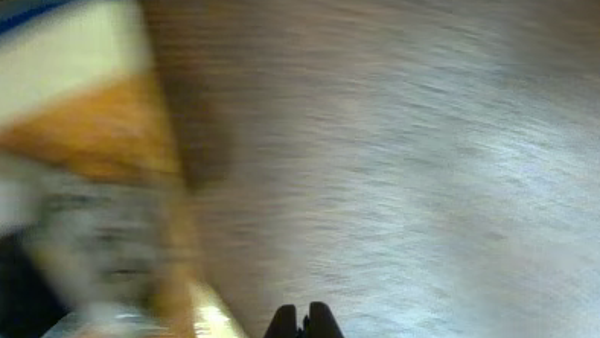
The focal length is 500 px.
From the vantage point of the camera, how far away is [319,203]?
0.384 ft

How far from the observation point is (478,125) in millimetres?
113

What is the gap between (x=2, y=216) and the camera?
62 mm

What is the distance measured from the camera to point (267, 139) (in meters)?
0.102

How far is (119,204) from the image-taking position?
0.220ft

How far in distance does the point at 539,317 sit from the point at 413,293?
2.43 inches

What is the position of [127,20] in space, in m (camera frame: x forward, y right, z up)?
(0.081, -0.028, 0.024)

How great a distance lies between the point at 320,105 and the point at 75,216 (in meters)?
0.052

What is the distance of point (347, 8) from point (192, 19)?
2.7cm

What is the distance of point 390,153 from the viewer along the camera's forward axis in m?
0.112

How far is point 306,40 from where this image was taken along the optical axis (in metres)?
0.090

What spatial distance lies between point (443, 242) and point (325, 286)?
3.5 cm

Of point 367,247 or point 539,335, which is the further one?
point 539,335

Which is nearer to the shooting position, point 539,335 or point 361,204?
point 361,204

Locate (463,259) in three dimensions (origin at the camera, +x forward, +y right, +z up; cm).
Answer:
(14.4, 4.8, -2.6)

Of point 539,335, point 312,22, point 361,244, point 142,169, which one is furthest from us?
point 539,335

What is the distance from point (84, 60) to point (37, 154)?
0.013 meters

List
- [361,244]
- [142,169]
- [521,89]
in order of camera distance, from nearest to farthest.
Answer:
[142,169]
[521,89]
[361,244]

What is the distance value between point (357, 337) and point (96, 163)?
0.380 feet

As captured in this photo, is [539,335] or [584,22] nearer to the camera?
[584,22]

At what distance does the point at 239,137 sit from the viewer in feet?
0.330

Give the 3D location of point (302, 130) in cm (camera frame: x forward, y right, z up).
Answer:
(10.3, 0.0, 0.8)

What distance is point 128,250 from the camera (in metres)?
0.070
